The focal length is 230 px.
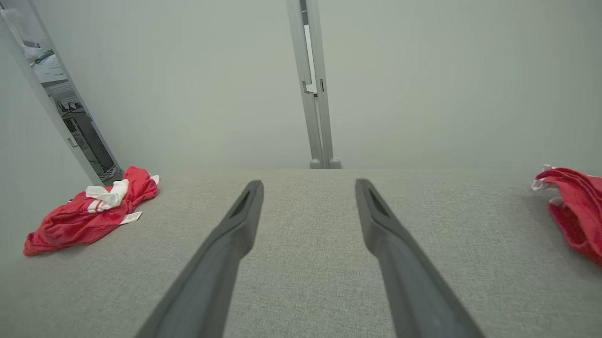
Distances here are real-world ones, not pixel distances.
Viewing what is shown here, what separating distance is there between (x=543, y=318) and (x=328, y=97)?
2.071 ft

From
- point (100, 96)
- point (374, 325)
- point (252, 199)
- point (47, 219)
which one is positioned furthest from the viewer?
point (100, 96)

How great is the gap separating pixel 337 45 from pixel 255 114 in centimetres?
33.7

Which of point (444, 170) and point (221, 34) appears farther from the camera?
point (221, 34)

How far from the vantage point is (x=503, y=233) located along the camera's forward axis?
26.1 centimetres

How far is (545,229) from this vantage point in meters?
0.256

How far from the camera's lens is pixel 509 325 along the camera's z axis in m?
0.181

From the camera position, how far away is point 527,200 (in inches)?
11.96

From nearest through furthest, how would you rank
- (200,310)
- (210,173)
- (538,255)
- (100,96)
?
(200,310)
(538,255)
(210,173)
(100,96)

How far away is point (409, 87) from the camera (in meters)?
0.623

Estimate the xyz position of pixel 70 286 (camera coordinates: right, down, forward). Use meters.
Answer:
(-0.315, 0.161, 0.302)

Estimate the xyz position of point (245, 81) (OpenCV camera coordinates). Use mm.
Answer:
(-178, -280, 743)

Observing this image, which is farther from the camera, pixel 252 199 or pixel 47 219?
pixel 47 219

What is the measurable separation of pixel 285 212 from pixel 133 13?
85.5 cm

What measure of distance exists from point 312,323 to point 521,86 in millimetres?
723

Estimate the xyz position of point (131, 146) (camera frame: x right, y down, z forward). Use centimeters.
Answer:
(-75.5, -9.9, 102.1)

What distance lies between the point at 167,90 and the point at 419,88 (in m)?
0.834

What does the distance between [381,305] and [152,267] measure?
0.285 meters

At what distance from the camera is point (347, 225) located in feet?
1.021

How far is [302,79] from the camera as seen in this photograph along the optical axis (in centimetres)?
69.4

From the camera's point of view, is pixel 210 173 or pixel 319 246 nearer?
pixel 319 246

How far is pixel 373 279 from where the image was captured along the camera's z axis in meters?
0.237

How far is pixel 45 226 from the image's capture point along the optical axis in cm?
33.5
